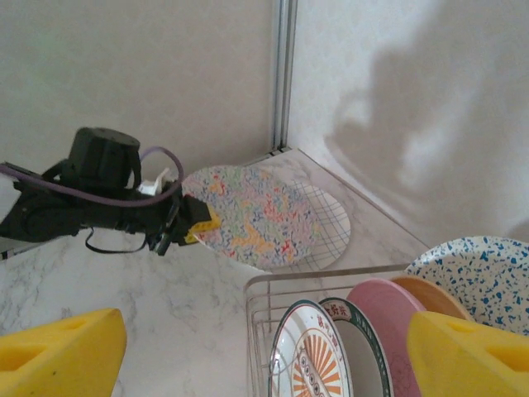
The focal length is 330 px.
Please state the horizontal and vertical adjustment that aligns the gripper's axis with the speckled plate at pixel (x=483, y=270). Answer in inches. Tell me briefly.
The gripper should go 9.4 inches right and 5.7 inches down.
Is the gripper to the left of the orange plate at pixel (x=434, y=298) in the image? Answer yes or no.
Yes.
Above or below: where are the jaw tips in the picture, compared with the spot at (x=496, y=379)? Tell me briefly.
The jaw tips appear above the spot at (x=496, y=379) in the picture.
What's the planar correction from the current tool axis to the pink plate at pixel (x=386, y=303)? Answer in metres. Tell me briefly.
Shift 0.126 metres right and 0.169 metres down.
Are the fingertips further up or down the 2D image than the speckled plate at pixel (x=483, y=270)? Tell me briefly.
In the 2D image, the fingertips appear further down.
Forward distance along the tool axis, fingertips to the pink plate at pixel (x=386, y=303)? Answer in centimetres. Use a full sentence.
In the gripper's forward direction, the gap from the tips to the pink plate at pixel (x=386, y=303) measures 19.7 centimetres.
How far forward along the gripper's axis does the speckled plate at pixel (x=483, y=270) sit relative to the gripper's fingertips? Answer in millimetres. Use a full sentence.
Along where the gripper points, the separation between its tips and the speckled plate at pixel (x=483, y=270) is 222 millimetres.
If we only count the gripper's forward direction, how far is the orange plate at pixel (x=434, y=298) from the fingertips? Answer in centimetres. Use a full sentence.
To be level with the orange plate at pixel (x=434, y=298), the gripper must still advance 18.5 centimetres.
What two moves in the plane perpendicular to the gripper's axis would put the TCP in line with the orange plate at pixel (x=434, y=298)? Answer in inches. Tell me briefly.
Move the gripper 6.6 inches right and 5.9 inches down.
